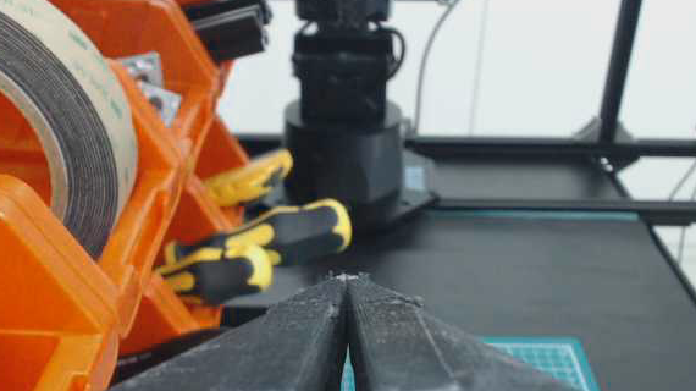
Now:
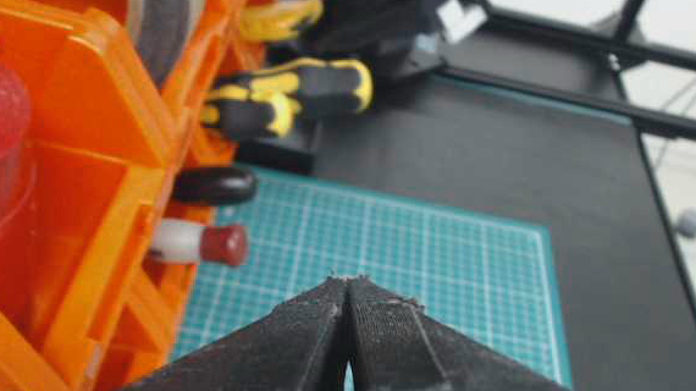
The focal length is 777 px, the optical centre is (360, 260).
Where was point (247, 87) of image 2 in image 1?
[221, 247]
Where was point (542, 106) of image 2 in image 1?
[544, 219]
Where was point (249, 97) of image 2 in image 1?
[224, 255]
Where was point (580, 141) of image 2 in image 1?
[591, 245]
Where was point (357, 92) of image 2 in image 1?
[336, 229]
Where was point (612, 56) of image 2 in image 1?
[603, 159]
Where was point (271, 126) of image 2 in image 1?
[251, 281]
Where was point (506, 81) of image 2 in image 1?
[502, 202]
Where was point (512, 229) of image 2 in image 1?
[540, 346]
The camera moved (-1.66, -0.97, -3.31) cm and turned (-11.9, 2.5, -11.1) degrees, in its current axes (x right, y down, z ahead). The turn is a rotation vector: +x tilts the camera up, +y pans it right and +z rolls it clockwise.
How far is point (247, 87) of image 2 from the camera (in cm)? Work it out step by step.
Same point in image 1: (221, 247)
Lens distortion: small
Without the rotation = (221, 247) rotated by (11.9, -2.5, 11.1) degrees = (203, 51)
Parallax in x = 203 − 247 = -44 px
Pixels from centre = 203 − 360 = -157 px
Depth = (focal length × move right − pixels from centre × move ahead) ÷ parallax = (777 × (-1.66) − (-157) × (-3.31)) ÷ (-44) = (-1289.82 − 519.67) ÷ (-44) = -1809.49 ÷ (-44) = 41.1 cm
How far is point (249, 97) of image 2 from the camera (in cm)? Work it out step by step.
Same point in image 1: (224, 255)
Lens distortion: small
Without the rotation = (224, 255) rotated by (11.9, -2.5, 11.1) degrees = (204, 60)
Parallax in x = 204 − 249 = -45 px
Pixels from centre = 204 − 360 = -156 px
Depth = (focal length × move right − pixels from centre × move ahead) ÷ parallax = (777 × (-1.66) − (-156) × (-3.31)) ÷ (-45) = (-1289.82 − 516.36) ÷ (-45) = -1806.18 ÷ (-45) = 40.1 cm
